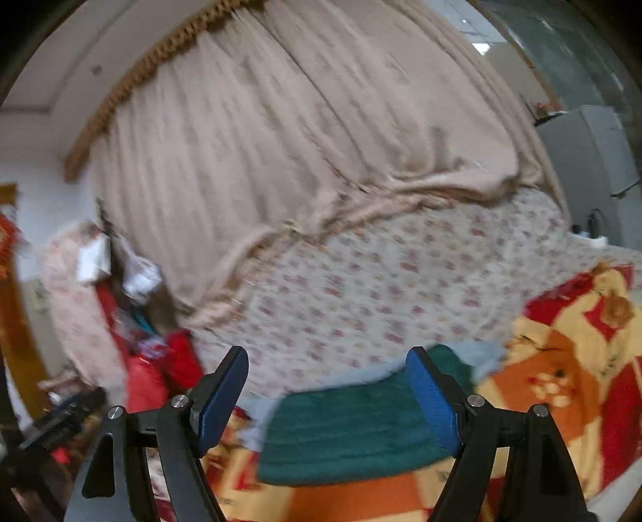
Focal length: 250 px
Prompt: Does the surface at (335, 361) lie beyond 500 millimetres of the camera?
Response: yes

Prompt: Is the surface at (145, 303) more than 3000 millimetres from where the picture was taken?
Response: no

Prompt: quick check: the surface at (525, 327) or the surface at (258, 80) closer to cam?
Response: the surface at (525, 327)

Prompt: Report the depth value at the surface at (324, 114). Report lengths in mm. Roughly is fine. Say it as you would aloud.
Response: eight hundred eighty-seven millimetres

Prompt: More than 1000 millimetres between the camera and the surface at (356, 380)?
Response: no

Prompt: The surface at (432, 309) — depth? Report lengths in mm. Roughly is fine. Say it as you would aloud.
Response: six hundred ninety-three millimetres

Prompt: how far is it the surface at (324, 114) to the surface at (356, 380)
Report lengths in mm. Roughly is fine. Say it as you would aloud.
Response: one thousand thirty-eight millimetres

